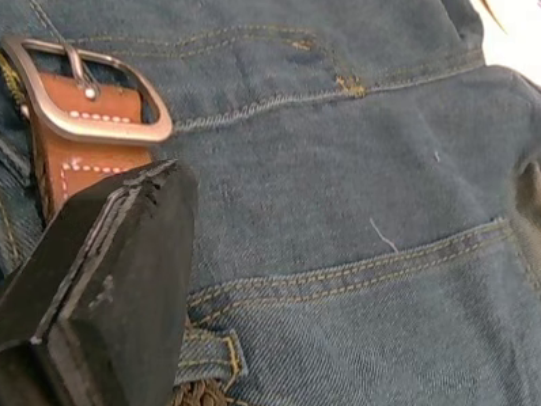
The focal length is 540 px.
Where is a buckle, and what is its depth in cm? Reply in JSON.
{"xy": [75, 128], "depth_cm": 14.5}
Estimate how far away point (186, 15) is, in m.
0.224
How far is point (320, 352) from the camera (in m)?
0.177
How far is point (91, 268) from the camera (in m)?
0.063
